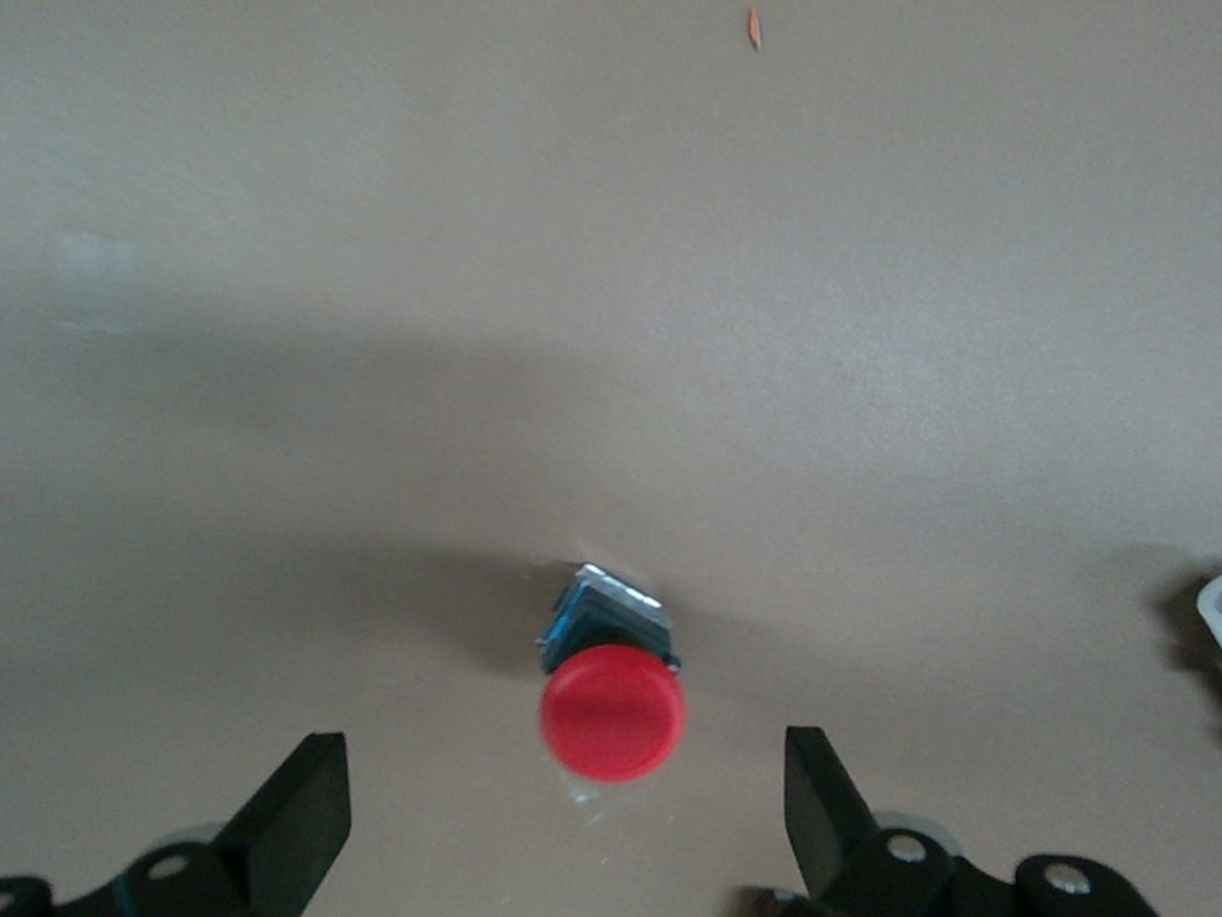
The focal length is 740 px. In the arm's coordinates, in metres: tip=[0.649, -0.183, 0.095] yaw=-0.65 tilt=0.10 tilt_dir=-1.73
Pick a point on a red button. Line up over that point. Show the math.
Red button: pixel (611, 711)
Spot straight below the gripper: (572, 688)
Gap right in the picture ~ 0.010 m
Gap up in the picture ~ -0.007 m
Picture right, in the arm's axes = (cos(yaw), sin(yaw)) = (cos(-0.65), sin(-0.65)) = (0.796, -0.605)
Picture up, in the arm's axes = (-sin(yaw), cos(yaw)) = (0.605, 0.796)
Move = gap right * picture right + gap up * picture up = 0.010 * (0.796, -0.605) + (-0.007) * (0.605, 0.796) = (0.004, -0.012) m
New position = tip + move = (0.649, -0.183) + (0.004, -0.012) = (0.653, -0.195) m
Length of the move = sqrt(0.004**2 + (-0.012)**2) = 0.013 m
Lined up before the move (within 0.02 m)? 0.013 < 0.02, so yes
